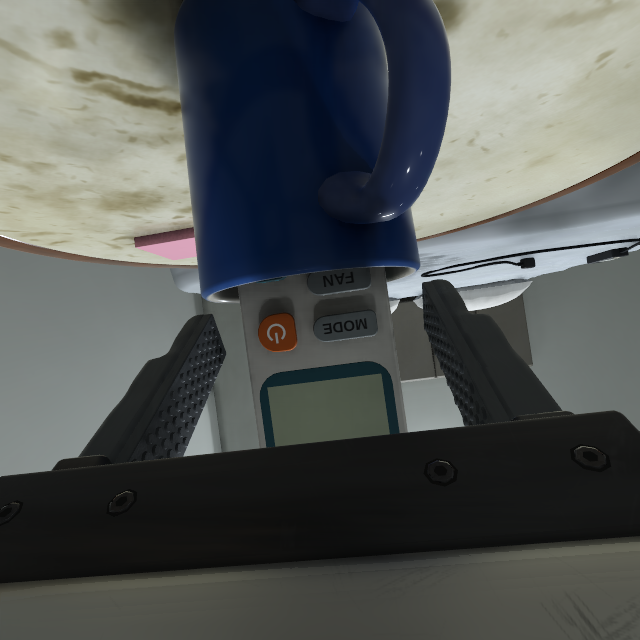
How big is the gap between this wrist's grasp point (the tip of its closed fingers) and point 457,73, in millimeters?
138

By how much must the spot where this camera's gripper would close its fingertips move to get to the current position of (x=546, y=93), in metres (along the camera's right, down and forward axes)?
(0.126, -0.125, 0.060)

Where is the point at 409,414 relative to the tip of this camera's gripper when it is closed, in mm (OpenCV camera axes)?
(651, 687, 2640)

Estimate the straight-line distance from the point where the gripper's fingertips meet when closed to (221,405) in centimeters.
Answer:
240.2

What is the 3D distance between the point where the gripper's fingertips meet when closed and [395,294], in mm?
2051

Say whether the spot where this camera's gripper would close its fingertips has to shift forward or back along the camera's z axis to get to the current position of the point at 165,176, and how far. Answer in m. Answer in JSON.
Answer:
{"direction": "forward", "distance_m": 0.097}

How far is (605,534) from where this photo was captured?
0.046 metres

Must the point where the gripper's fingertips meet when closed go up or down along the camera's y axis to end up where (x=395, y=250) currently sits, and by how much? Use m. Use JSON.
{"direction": "up", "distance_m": 0.021}

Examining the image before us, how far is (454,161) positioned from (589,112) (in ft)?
0.277

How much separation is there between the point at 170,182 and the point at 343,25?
18.2 centimetres

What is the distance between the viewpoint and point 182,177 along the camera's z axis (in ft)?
0.835

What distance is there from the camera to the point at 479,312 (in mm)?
2650

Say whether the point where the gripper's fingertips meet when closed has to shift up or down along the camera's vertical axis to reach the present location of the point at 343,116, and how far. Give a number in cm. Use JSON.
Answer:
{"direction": "up", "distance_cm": 5.8}

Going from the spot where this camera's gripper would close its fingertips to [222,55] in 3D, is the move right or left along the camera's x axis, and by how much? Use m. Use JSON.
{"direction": "left", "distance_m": 0.028}

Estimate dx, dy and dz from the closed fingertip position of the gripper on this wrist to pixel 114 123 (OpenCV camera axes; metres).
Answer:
(-0.099, -0.095, 0.033)

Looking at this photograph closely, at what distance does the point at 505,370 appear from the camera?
0.091 meters

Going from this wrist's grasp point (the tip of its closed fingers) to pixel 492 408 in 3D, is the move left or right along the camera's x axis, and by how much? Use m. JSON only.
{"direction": "right", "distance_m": 0.038}

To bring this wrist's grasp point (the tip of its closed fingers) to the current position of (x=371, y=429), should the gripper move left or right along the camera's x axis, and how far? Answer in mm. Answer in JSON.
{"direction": "right", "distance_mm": 19}

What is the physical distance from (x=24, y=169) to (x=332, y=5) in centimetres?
20.3

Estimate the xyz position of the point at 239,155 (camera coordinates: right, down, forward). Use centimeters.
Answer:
(-2.3, -4.7, 10.9)
